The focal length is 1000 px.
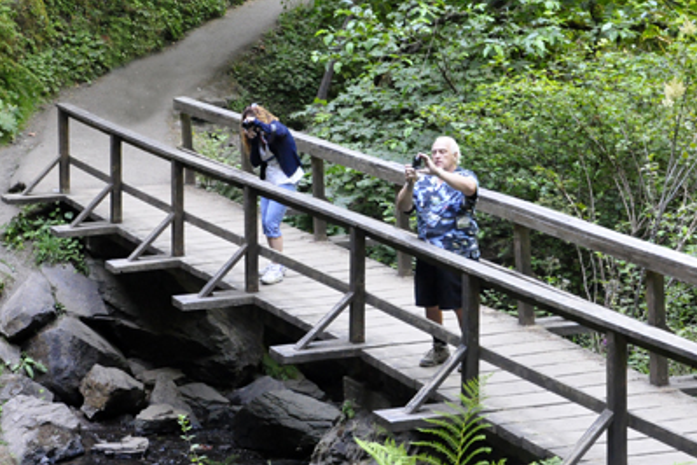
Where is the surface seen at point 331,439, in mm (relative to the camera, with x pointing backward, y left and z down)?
(-6980, 124, 1439)

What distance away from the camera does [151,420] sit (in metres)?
9.01

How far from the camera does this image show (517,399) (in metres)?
5.94

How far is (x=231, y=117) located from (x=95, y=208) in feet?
5.77

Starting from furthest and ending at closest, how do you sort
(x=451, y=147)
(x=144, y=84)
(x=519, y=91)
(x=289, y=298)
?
(x=144, y=84) > (x=519, y=91) > (x=289, y=298) > (x=451, y=147)

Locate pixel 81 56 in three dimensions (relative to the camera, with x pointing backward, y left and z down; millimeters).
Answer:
(-16180, 4414, -2900)

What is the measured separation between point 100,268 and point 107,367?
4.04 ft

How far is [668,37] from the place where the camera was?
1135cm

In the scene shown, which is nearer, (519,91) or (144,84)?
(519,91)

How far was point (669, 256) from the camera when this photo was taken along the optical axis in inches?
222

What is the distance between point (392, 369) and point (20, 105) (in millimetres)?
9515

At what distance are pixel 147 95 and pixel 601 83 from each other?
30.2 ft

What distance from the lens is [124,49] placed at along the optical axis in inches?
679

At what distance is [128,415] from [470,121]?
4.21 meters

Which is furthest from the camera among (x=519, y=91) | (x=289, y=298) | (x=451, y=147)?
(x=519, y=91)

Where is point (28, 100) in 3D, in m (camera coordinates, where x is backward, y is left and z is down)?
(-14.29, 4.67, -1.93)

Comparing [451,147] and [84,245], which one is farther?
[84,245]

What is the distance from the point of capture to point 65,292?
969cm

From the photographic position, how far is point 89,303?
9787 mm

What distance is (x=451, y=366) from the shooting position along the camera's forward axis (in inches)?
225

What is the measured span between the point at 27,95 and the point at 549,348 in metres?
10.1

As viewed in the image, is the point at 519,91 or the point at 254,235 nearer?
the point at 254,235

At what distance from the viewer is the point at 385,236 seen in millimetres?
6305
